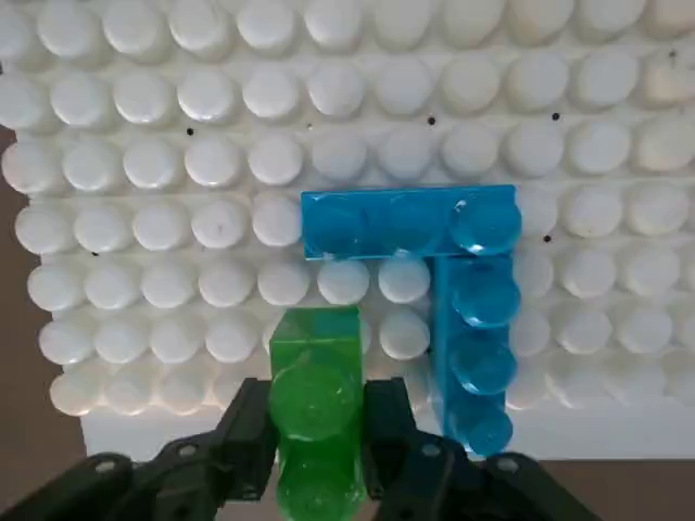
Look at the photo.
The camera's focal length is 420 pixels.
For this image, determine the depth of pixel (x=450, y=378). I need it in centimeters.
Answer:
20.1 cm
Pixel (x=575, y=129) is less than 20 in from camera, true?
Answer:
yep
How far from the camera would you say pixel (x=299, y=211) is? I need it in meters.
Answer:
0.212 m
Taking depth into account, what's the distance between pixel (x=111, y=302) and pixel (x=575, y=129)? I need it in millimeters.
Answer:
254 mm
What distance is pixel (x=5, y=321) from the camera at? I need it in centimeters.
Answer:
26.4 cm
